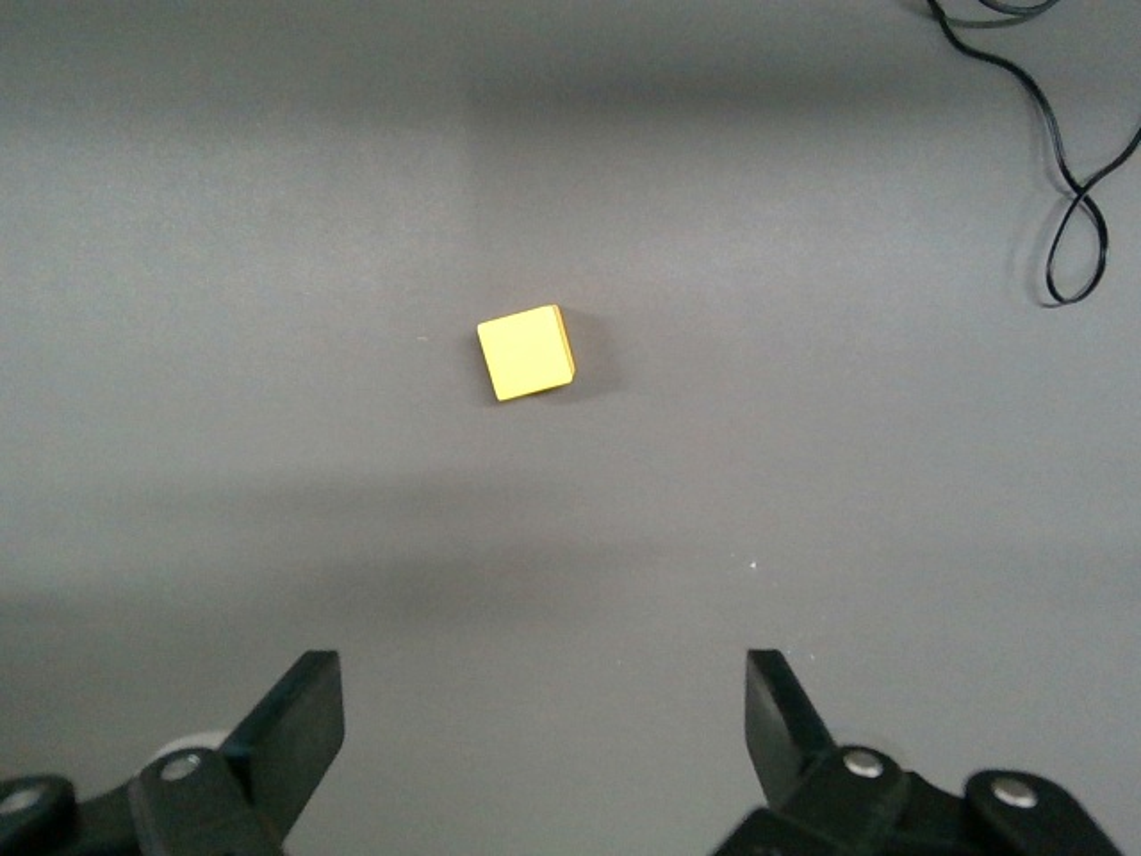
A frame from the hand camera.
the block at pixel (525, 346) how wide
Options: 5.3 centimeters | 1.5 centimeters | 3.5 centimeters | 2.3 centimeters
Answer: 5.3 centimeters
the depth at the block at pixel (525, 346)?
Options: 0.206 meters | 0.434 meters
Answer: 0.434 meters
